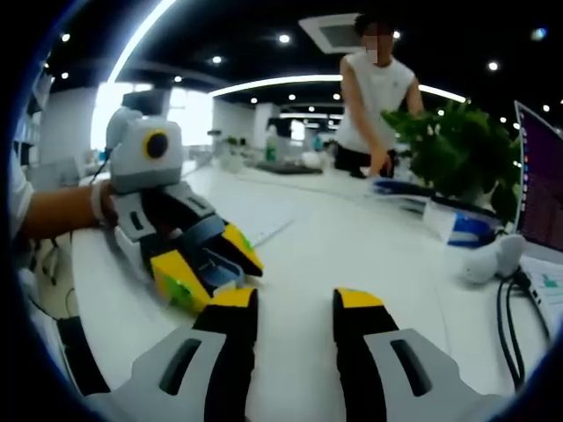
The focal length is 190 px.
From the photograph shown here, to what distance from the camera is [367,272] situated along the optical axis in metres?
0.155

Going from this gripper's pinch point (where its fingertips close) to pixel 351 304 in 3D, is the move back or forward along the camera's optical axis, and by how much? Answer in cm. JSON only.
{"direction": "back", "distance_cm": 4.2}

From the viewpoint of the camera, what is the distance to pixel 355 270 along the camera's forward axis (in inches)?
6.28

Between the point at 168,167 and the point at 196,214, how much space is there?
5.4 cm

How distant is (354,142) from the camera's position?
0.955 meters

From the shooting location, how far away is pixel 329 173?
86.6 centimetres

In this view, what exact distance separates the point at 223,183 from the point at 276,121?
413.5cm

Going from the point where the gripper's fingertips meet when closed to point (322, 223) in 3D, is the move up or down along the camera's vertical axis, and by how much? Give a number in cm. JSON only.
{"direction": "up", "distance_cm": 2.8}

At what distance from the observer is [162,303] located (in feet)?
0.304

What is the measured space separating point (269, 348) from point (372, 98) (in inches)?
38.97

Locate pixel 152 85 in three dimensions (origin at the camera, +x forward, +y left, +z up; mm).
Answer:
(2767, 3259, 2799)

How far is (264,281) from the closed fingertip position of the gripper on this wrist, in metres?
0.035

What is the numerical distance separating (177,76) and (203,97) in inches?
49.91

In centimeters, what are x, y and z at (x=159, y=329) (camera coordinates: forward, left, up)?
(7.3, 8.0, -7.5)

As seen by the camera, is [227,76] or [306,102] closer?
[227,76]

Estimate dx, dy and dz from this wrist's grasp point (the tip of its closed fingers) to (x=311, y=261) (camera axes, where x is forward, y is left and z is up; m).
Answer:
(0.044, -0.008, 0.002)

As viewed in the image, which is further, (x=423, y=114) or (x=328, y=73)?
(x=328, y=73)

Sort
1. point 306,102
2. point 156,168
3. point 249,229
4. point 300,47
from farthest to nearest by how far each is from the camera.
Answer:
point 306,102 > point 300,47 > point 249,229 > point 156,168

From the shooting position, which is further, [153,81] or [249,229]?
[153,81]

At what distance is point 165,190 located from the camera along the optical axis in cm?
15.1

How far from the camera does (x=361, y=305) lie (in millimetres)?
83

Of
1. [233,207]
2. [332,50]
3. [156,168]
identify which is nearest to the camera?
[156,168]

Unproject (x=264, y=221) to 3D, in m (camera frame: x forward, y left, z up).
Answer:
(0.256, 0.038, -0.022)

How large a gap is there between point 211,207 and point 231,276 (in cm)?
6.9

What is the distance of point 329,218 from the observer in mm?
287

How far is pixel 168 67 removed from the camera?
2527 millimetres

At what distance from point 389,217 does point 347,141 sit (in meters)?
0.773
